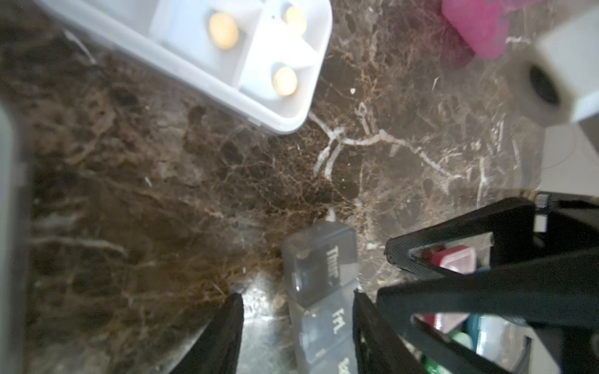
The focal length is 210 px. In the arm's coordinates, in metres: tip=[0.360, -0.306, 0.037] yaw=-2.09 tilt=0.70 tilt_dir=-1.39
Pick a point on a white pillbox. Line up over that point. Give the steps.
White pillbox: pixel (195, 75)
Spot straight below the gripper: (296, 305)
Offset right in the image ≈ -0.040 m
Offset up in the image ≈ 0.088 m
Image right, in the arm's axes = (cos(yaw), sin(yaw)) = (cos(-2.09), sin(-2.09)) = (-0.496, -0.868)
Image up, in the arm's axes = (-sin(yaw), cos(yaw)) = (0.868, -0.496)
Move = offset right × image right + offset up × image up = -0.040 × (-0.496, -0.868) + 0.088 × (0.868, -0.496) = (0.096, -0.009) m
New position = tip + move = (0.360, -0.306) + (0.096, -0.009) = (0.456, -0.315) m
Length of the move = √(0.096² + (-0.009)²) = 0.096 m
Lined up before moving (within 0.02 m)? 0.096 ≥ 0.02, so no
